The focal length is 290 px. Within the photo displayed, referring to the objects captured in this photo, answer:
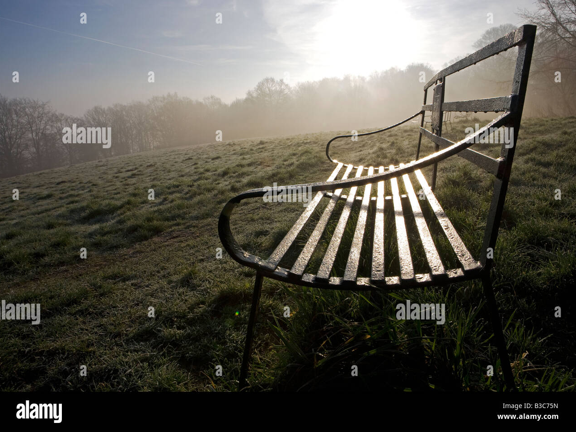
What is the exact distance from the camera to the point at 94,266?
2982mm

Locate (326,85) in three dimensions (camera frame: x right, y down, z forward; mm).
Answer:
(6135, -20811, 47014)

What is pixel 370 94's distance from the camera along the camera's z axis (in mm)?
47311

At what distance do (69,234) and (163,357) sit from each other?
3.11m

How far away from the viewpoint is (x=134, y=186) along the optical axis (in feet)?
21.8

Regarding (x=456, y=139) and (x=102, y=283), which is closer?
(x=102, y=283)

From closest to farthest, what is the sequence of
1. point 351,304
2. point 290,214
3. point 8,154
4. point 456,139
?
point 351,304 < point 290,214 < point 456,139 < point 8,154

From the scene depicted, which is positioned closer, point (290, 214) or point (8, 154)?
point (290, 214)

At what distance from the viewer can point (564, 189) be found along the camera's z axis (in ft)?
9.28

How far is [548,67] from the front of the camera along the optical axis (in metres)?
17.4

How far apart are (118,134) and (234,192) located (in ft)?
140

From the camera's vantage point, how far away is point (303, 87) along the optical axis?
43.8m

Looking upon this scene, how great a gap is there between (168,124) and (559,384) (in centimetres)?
4120

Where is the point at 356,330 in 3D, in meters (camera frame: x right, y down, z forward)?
(0.32, 0.53, 1.38)

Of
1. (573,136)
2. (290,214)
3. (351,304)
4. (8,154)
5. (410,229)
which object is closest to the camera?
(351,304)

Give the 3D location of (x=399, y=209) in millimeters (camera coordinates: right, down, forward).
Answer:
(758, -44, 2001)

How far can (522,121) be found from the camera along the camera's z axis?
7.70m

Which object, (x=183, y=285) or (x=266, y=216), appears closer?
(x=183, y=285)

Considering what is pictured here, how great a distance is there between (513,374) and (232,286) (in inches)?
63.4

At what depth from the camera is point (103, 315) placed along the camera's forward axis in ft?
6.80

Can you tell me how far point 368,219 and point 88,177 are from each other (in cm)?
1005

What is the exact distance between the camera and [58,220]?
4.71 metres

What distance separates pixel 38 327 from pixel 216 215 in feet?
7.63
